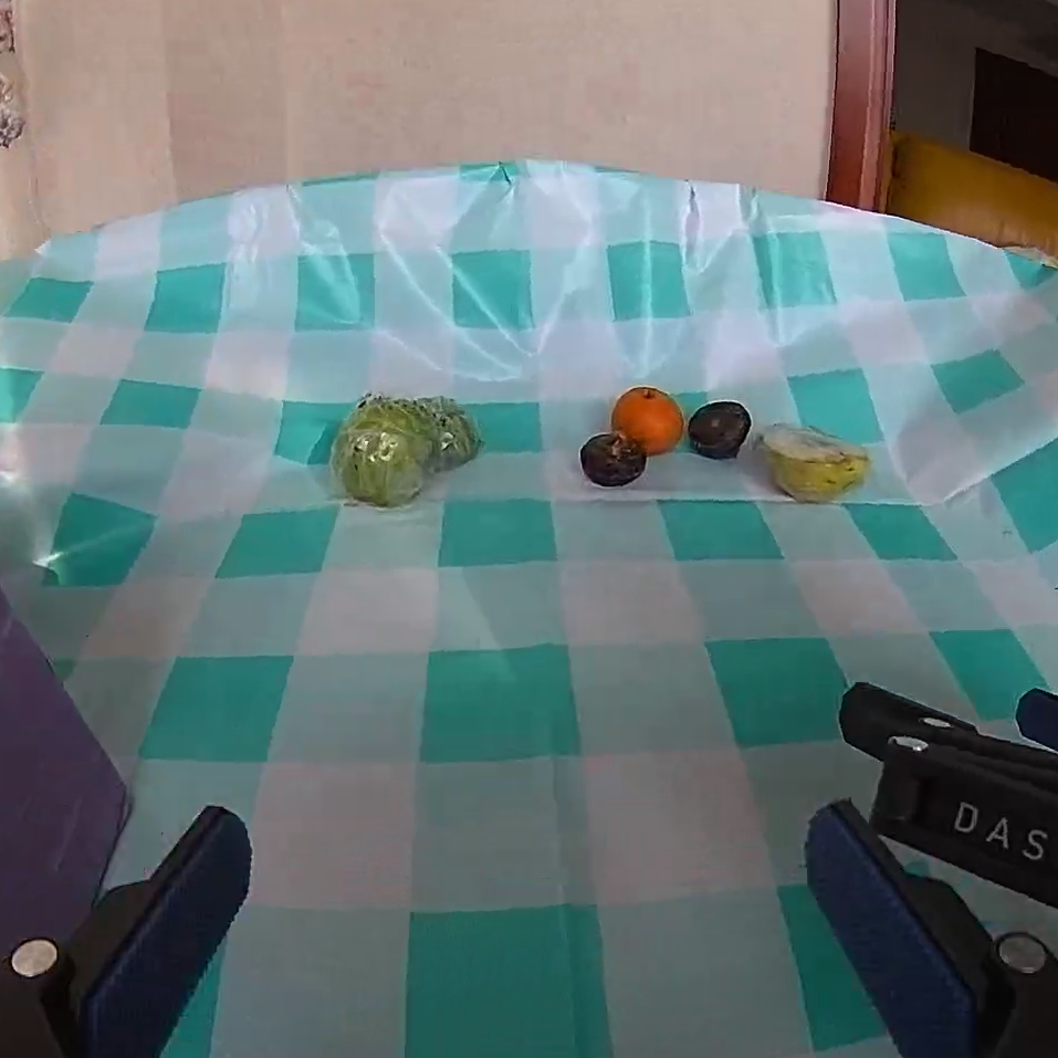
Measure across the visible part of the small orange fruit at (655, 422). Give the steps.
Actual span ≈ 4.4 cm
Edge pixels: (620, 396), (679, 441)
Span in the image = √((679 - 620)² + (441 - 396)²) = 74 px
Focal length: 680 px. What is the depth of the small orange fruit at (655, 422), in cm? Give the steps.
Distance = focal length · actual span / span in the image = 680 · 4.4 / 74 = 40.4 cm
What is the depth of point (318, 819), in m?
0.21
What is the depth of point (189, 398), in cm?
37.5
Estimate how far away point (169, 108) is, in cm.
59.5
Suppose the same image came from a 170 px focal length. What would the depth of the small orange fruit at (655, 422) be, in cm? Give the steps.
Distance = focal length · actual span / span in the image = 170 · 4.4 / 74 = 10.1 cm
